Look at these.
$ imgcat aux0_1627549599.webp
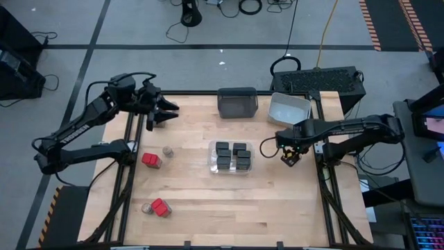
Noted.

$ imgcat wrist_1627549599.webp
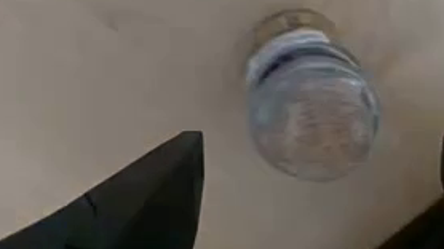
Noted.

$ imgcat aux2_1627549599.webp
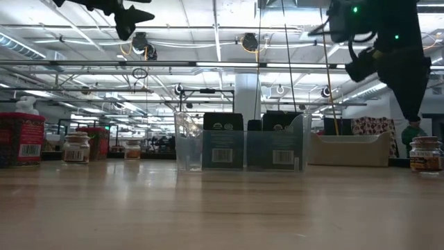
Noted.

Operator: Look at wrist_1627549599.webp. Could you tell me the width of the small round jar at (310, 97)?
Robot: 37 mm.
